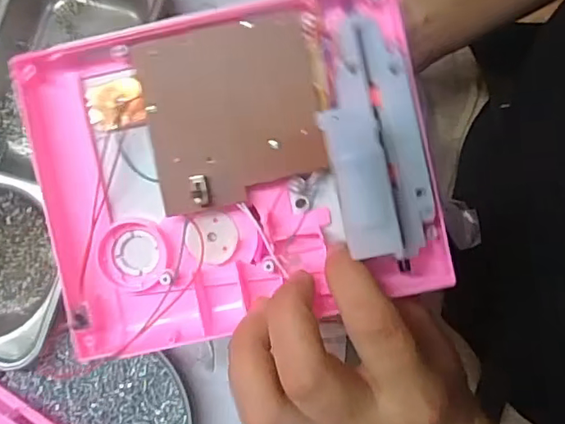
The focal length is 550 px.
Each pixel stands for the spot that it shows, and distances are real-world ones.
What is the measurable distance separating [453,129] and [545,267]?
0.131 m

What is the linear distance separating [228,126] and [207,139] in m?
0.010

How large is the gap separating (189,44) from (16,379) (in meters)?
0.263

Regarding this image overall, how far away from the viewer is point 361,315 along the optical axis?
0.205 meters

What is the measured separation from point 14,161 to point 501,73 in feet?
1.218

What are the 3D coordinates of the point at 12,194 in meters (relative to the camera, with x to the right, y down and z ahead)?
(-0.179, -0.013, 0.372)

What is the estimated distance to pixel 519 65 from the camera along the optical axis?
42.0 centimetres

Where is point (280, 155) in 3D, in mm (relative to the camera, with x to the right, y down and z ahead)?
(-1, -25, 228)

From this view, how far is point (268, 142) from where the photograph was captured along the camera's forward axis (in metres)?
0.228

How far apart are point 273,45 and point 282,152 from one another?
4.5 cm

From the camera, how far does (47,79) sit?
0.780ft

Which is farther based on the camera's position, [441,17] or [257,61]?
[441,17]

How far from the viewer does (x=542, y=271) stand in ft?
1.382

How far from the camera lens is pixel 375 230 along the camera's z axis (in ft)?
0.663

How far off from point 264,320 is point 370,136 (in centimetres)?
8.3

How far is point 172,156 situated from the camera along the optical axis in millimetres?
232

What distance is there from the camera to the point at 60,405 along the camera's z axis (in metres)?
0.370

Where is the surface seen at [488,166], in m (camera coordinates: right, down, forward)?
(0.169, -0.039, 0.441)

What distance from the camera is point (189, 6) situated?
1.342 ft
